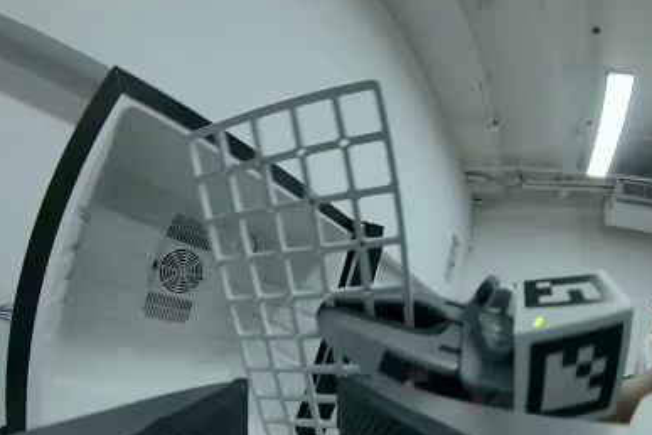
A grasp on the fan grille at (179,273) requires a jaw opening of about 81 millimetres.
